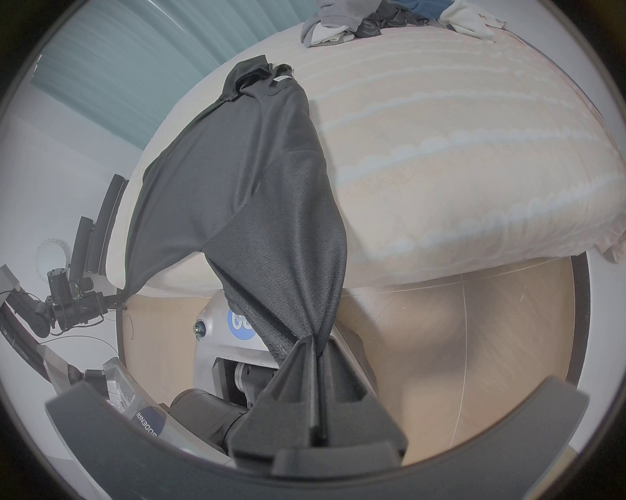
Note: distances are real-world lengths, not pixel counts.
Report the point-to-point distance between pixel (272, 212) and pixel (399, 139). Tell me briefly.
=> ~130 mm
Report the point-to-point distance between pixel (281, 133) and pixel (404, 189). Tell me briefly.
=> ~124 mm
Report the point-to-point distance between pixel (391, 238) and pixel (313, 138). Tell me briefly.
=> ~116 mm
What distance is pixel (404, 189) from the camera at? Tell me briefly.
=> Looks like 115 mm.
